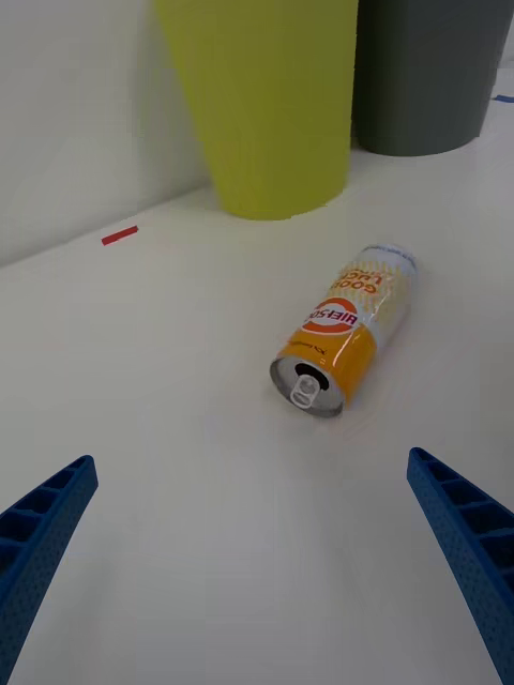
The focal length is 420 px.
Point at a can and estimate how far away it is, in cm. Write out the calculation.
Location: (331, 355)
Opposite edges: (319, 304), (379, 349)
Size in pixels = √((379 − 319)² + (349 − 304)²) = 75 px
Physical size ≈ 4.7 cm
Depth = focal length × physical size ÷ size in pixels = 420 × 4.7 ÷ 75 = 26.3 cm
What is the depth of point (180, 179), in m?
0.55
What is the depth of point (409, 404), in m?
0.26
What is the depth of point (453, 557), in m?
0.11
